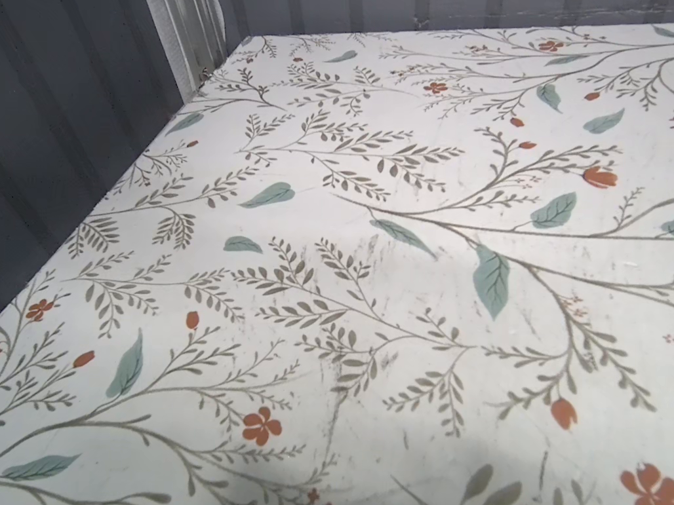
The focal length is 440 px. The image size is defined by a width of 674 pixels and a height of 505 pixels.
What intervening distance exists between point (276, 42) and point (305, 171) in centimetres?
19.4

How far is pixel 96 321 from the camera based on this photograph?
0.680 ft

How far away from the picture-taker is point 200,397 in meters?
0.17

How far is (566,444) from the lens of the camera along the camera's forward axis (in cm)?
14.5

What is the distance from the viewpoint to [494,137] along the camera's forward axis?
270 millimetres

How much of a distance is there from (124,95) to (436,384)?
0.35 meters

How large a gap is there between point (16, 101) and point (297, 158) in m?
0.19

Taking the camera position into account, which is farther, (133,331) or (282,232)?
(282,232)

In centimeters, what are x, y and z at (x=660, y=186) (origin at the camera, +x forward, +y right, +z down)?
(22.5, 15.6, -2.9)

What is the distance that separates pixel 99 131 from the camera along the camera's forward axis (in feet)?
1.16

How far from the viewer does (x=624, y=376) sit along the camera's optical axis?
0.16 m

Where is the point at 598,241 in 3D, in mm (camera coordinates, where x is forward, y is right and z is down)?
(205, 117, -4)

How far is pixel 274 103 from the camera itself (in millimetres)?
334

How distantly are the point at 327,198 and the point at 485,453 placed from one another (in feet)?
0.49

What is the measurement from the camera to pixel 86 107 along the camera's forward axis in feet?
1.12

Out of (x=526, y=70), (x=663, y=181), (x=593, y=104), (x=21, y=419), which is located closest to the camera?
(x=21, y=419)

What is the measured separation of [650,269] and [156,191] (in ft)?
0.86

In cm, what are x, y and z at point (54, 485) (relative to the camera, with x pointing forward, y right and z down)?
(15.3, -10.5, 8.1)

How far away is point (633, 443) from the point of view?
14.3 cm

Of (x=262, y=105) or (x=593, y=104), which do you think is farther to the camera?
(x=262, y=105)

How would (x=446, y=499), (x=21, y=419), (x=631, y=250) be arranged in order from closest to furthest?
(x=446, y=499)
(x=21, y=419)
(x=631, y=250)

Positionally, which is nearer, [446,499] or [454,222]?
[446,499]
